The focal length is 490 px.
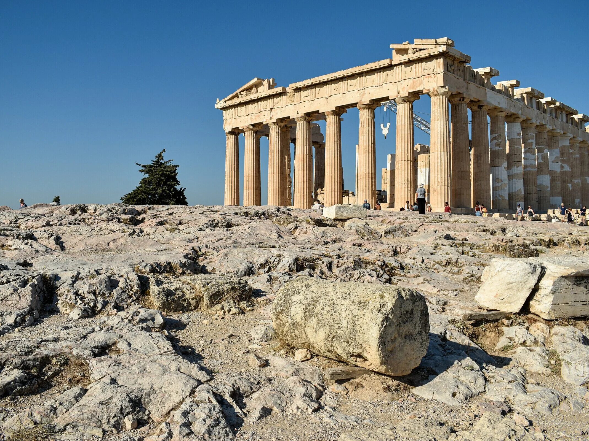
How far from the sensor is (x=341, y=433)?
192 inches

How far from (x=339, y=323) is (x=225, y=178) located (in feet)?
105

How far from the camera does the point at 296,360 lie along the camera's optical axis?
6.25m

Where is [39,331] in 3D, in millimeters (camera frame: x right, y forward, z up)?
(-3436, 6607, -1504)

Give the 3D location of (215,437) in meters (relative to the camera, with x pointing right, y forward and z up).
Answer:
(-0.74, 4.62, -2.05)

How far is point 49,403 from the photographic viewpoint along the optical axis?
15.9ft

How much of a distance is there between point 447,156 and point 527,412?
823 inches

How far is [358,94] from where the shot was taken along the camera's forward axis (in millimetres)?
27791

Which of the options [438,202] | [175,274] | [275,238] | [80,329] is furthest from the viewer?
[438,202]

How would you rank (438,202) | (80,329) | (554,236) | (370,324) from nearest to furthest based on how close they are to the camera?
(370,324) < (80,329) < (554,236) < (438,202)

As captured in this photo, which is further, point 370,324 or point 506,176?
point 506,176

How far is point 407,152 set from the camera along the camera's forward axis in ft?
85.2

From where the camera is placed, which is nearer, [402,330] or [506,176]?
[402,330]

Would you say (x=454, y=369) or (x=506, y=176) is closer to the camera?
(x=454, y=369)

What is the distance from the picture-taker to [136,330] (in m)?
6.60

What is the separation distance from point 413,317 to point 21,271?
637 centimetres

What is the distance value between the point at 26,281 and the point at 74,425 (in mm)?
3814

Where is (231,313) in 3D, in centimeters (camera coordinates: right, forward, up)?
(-102, 792, -151)

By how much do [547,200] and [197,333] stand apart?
109ft

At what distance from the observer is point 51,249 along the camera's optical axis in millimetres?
10227

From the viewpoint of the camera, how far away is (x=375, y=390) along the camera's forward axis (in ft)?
18.8

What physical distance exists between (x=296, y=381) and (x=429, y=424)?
1520 millimetres

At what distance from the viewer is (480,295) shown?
8581mm
